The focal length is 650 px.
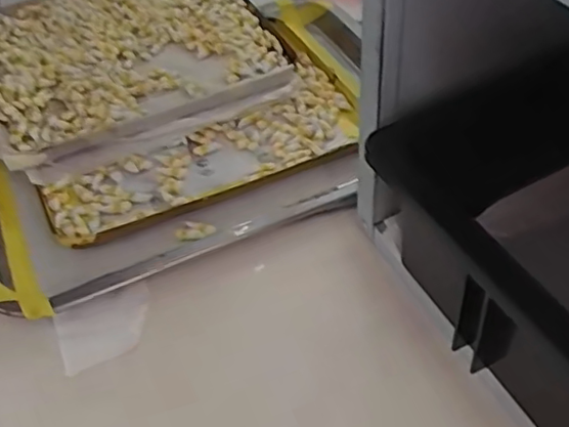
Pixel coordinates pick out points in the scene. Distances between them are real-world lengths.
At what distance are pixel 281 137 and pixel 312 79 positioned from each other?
7.5cm

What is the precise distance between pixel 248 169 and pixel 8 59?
0.776 feet

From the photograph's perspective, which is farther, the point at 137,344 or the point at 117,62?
the point at 117,62

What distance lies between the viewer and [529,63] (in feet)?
1.23

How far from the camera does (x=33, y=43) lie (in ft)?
1.83

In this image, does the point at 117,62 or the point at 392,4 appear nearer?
the point at 392,4

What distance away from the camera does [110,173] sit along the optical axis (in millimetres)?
465

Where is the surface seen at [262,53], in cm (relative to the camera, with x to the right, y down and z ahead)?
(-1.8, -13.1, 53.2)

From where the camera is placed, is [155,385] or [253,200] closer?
[155,385]

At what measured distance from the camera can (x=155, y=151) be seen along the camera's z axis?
0.48m

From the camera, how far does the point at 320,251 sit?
419 millimetres

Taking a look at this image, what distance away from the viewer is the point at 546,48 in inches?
14.76

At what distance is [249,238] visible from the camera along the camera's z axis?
425 mm

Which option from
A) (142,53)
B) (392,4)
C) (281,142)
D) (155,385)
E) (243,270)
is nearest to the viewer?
(392,4)

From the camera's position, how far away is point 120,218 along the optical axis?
0.43 meters

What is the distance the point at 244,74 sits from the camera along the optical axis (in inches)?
20.16

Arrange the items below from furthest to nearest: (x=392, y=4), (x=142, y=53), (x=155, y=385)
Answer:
(x=142, y=53) → (x=155, y=385) → (x=392, y=4)

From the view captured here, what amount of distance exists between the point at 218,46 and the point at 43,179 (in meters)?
0.18

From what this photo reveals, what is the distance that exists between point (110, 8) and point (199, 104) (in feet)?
0.52

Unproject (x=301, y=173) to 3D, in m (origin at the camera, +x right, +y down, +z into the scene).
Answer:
(0.012, -0.028, 0.461)

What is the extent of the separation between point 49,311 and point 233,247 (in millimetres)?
117

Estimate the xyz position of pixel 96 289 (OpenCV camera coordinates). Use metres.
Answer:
(-0.112, 0.045, 0.393)

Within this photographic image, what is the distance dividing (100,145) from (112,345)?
16.0 cm
